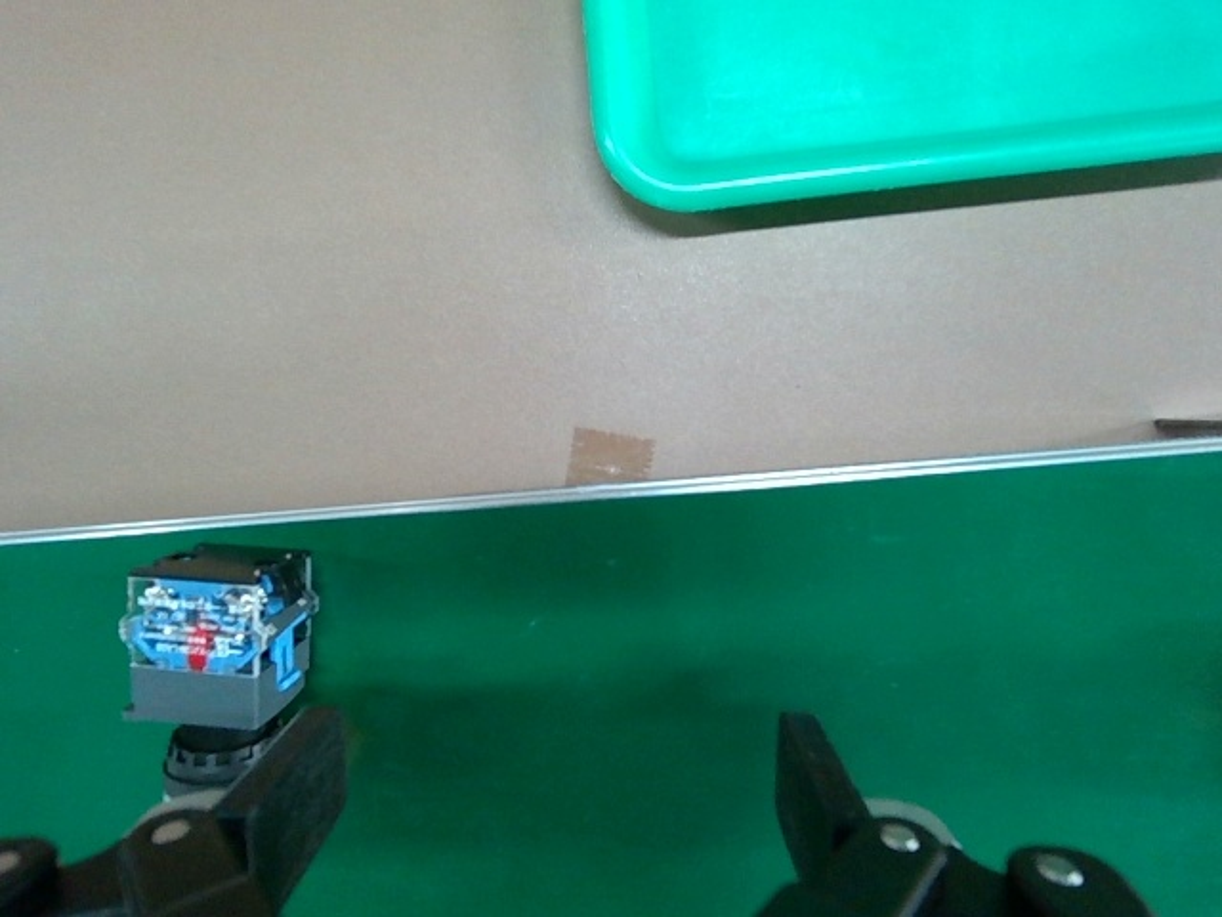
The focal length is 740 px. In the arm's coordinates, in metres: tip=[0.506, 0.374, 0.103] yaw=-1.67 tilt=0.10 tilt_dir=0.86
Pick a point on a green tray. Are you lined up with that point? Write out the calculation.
Green tray: pixel (732, 104)
Spot straight below the gripper: (586, 672)
Offset right in the image ≈ 0.046 m
Offset up in the image ≈ 0.176 m
Image right, in the arm's axes = (cos(yaw), sin(yaw)) = (cos(-1.67), sin(-1.67)) = (-0.099, -0.995)
Image up, in the arm's axes = (-sin(yaw), cos(yaw)) = (0.995, -0.099)
Move = offset right · image right + offset up · image up = 0.046 · (-0.099, -0.995) + 0.176 · (0.995, -0.099) = (0.171, -0.063) m
New position = tip + move = (0.506, 0.374) + (0.171, -0.063) = (0.677, 0.311) m
Length of the move = √(0.171² + (-0.063)²) = 0.182 m
Lined up (within 0.02 m)? 0.182 ≥ 0.02, so no
